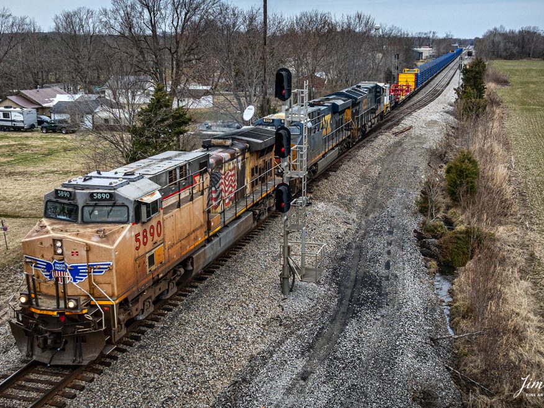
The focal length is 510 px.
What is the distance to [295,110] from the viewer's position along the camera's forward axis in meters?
24.0

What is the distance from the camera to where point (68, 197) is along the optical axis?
1030cm

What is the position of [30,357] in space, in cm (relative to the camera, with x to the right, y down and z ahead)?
(-485, 308, 994)

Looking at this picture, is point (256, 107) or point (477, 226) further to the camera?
point (256, 107)

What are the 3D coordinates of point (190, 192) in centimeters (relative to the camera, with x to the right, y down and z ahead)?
(-214, -31, 1327)

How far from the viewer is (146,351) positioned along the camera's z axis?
35.4 ft

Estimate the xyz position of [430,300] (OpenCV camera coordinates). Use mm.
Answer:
(4333, 2637, 14160)

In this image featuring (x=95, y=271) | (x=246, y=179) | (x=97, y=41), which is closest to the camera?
(x=95, y=271)

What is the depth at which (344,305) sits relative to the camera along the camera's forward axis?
13470 millimetres

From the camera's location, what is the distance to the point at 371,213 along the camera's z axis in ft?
69.1

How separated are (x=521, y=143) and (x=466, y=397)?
1225 inches

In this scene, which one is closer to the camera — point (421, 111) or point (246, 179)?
point (246, 179)

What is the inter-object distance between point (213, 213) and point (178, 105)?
544 inches

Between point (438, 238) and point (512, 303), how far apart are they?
16.9 feet

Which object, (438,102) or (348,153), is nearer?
(348,153)

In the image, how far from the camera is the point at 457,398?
32.5ft

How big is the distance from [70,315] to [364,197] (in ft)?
51.5

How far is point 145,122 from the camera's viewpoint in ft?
72.9

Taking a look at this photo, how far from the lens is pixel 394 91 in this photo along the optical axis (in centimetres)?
4929

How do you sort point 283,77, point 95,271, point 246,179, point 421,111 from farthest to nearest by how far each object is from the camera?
point 421,111 → point 246,179 → point 283,77 → point 95,271

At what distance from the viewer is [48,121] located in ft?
176

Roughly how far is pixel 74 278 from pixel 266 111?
18.6 m

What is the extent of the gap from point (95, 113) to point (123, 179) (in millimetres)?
17964
